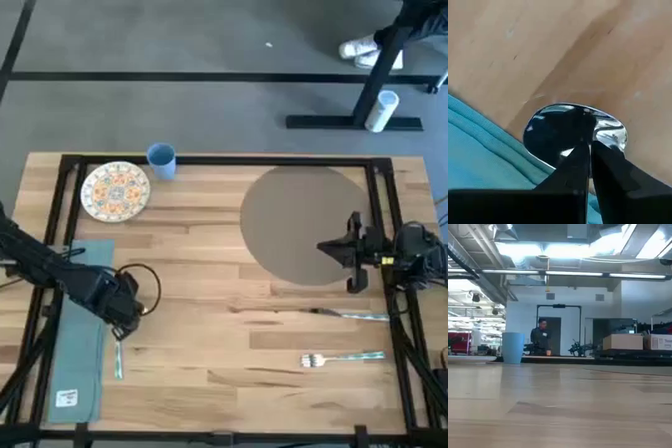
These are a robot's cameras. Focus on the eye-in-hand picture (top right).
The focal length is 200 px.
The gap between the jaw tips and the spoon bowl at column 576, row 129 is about 1.2cm.
